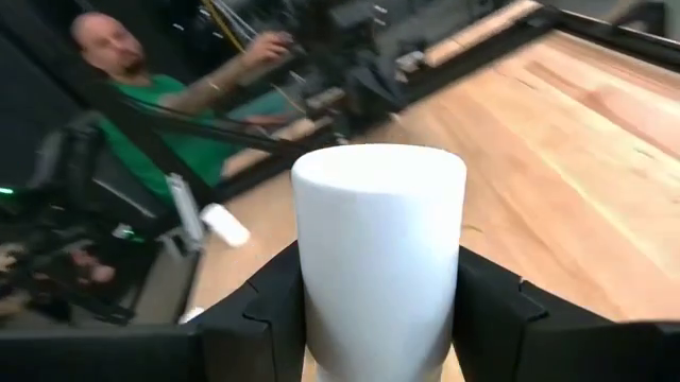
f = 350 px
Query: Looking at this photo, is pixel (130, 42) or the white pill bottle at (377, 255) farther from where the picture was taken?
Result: Pixel (130, 42).
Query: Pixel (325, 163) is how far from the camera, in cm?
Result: That's 8.2 centimeters.
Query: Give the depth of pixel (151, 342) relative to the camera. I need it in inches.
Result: Close to 1.4 inches.
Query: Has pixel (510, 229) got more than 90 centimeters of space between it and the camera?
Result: No.
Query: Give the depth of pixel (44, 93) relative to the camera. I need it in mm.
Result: It's about 2129 millimeters away.
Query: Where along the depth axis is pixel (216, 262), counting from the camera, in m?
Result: Maybe 0.582 meters.
